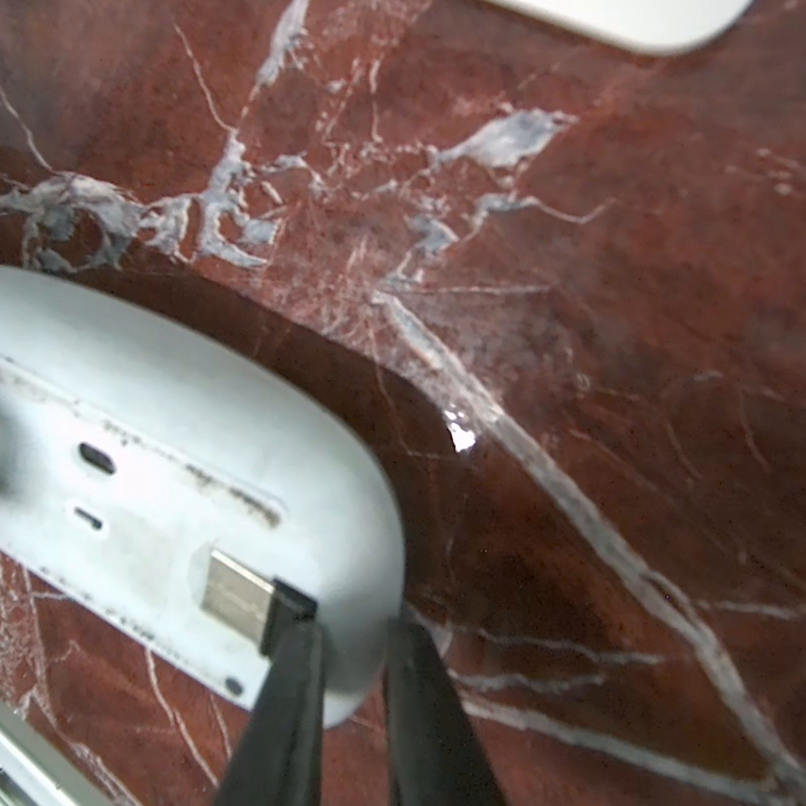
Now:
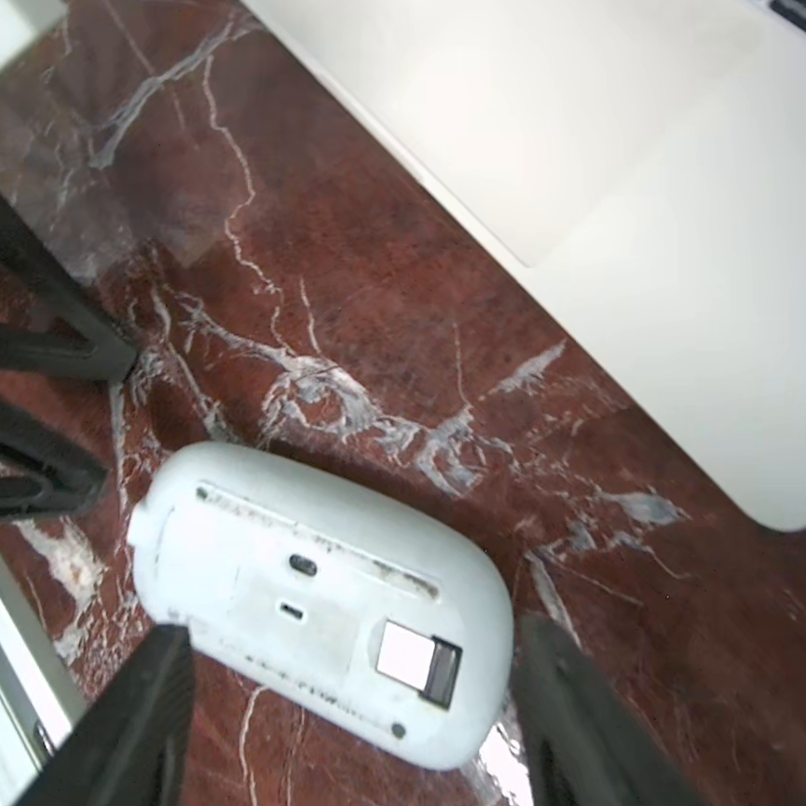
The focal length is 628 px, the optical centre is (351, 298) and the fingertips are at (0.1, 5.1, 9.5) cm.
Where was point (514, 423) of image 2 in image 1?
[295, 120]
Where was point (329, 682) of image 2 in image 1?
[143, 614]
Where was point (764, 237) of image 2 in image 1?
out of view
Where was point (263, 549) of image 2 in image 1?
[40, 431]
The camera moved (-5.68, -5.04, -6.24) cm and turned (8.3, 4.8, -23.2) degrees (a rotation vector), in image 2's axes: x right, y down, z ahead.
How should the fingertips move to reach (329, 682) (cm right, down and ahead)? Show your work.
Match in image 1: (143, 614)
Lens distortion: small
Corrected for the turn = (143, 614) rotated by (-8.3, -4.8, 23.2) degrees = (-78, 615)
Parallax in x = -78 - 329 = -407 px
Pixels from centre = -78 - 351 = -429 px
Depth = (focal length × move right - pixels from centre × move ahead) / parallax = (628 × (-5.68) - (-429) × (-6.24)) / (-407) = (-3567.04 - 2676.96) / (-407) = -6244 / (-407) = 15.3 cm
Right of the camera ≈ -0.6 cm
Down from the camera ≈ 8.7 cm
From the fingertips = (right, down, depth) - fingertips = (-0.6, 8.7, 15.3) - (0.1, 5.1, 9.5) = (-0.7, 3.6, 5.8) cm
Would the fingertips close on that exact spot? no
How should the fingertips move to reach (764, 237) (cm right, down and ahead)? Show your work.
Match in image 1: out of view, so can't triangulate
Estimated depth ≈ 15.7 cm
Right of the camera = (x - centre x) × depth / focal length = (764 - 351) × 15.7 / 628 = 10.3 cm
Down from the camera = (y - centre y) × depth / focal length = (237 - 298) × 15.7 / 628 = -1.5 cm
From the fingertips = (right, down, depth) - fingertips = (10.3, -1.5, 15.7) - (0.1, 5.1, 9.5) = (10.2, -6.6, 6.2) cm
Would the fingertips close on that exact spot? no
